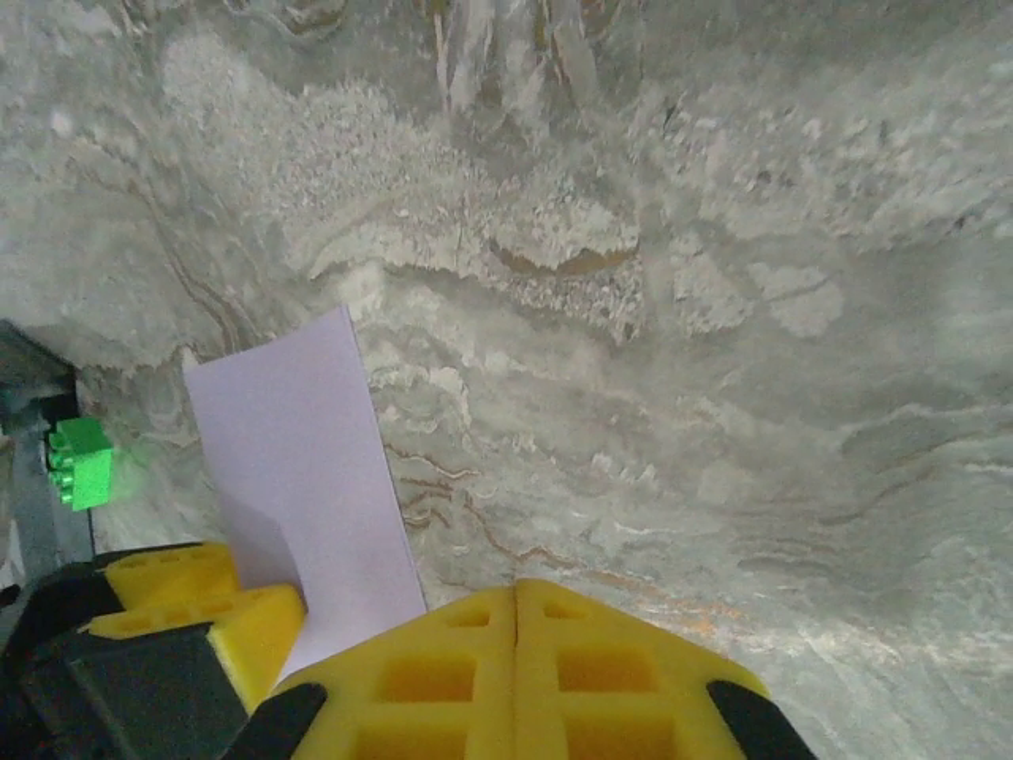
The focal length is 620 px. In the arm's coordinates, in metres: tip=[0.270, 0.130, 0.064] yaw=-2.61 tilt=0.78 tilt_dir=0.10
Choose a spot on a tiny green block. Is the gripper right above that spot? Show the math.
Tiny green block: pixel (79, 463)
Going straight down, the gripper lands at: (672, 519)
Error right in the picture: about -0.364 m
Error up in the picture: about -0.046 m (measured parallel to the ground, though from here the point appears above the landing spot)
Picture right, in the arm's axes = (cos(yaw), sin(yaw)) = (cos(-2.61), sin(-2.61)) = (-0.862, -0.507)
Picture up, in the arm's axes = (-sin(yaw), cos(yaw)) = (0.507, -0.862)
Move = error right * picture right + error up * picture up = -0.364 * (-0.862, -0.507) + (-0.046) * (0.507, -0.862) = (0.290, 0.224) m
New position = tip + move = (0.270, 0.130) + (0.290, 0.224) = (0.560, 0.354) m
Distance to move = sqrt(0.290^2 + 0.224^2) = 0.366 m
Lined up (within 0.02 m)? 0.366 >= 0.02, so no
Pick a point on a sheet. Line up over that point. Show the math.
Sheet: pixel (301, 459)
Going straight down, the gripper lands at: (672, 519)
Error right in the picture: about -0.145 m
Error up in the picture: about -0.011 m (measured parallel to the ground, though from here the point appears above the landing spot)
Picture right, in the arm's axes = (cos(yaw), sin(yaw)) = (cos(-2.61), sin(-2.61)) = (-0.862, -0.507)
Picture up, in the arm's axes = (-sin(yaw), cos(yaw)) = (0.507, -0.862)
Move = error right * picture right + error up * picture up = -0.145 * (-0.862, -0.507) + (-0.011) * (0.507, -0.862) = (0.119, 0.083) m
New position = tip + move = (0.270, 0.130) + (0.119, 0.083) = (0.389, 0.213) m
Distance to move = sqrt(0.119^2 + 0.083^2) = 0.145 m
Lined up already (within 0.02 m)? 0.145 >= 0.02, so no
